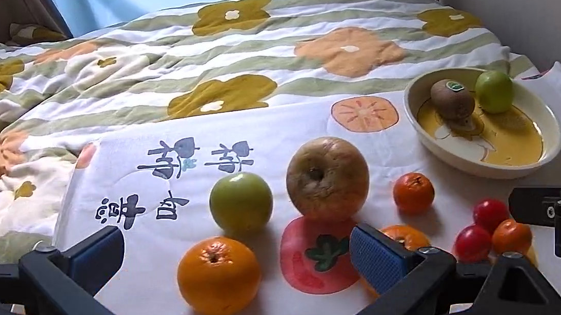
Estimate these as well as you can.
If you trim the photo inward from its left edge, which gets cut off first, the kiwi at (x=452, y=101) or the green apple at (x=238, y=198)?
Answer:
the green apple
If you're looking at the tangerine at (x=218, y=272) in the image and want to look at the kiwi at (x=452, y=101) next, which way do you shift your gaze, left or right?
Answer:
right
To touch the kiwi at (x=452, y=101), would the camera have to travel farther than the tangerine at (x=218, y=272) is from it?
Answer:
yes
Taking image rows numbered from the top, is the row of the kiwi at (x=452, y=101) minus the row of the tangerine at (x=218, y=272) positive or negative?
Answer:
negative
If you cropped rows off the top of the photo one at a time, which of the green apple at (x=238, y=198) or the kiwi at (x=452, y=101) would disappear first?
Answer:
the kiwi
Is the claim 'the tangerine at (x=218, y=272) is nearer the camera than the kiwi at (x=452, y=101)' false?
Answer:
no
